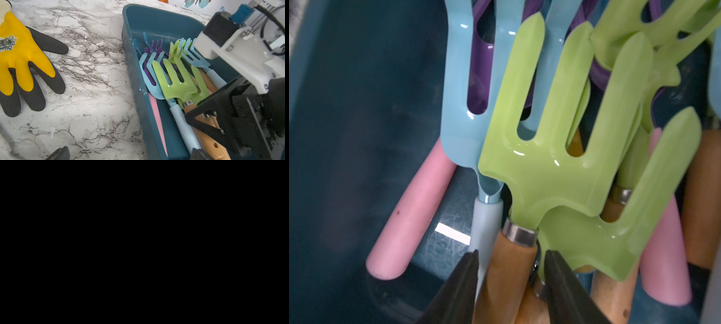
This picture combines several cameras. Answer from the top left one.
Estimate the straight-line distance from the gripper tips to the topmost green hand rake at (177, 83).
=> Approx. 19.9 centimetres
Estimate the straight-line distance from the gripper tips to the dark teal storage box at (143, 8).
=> Approx. 31.7 centimetres
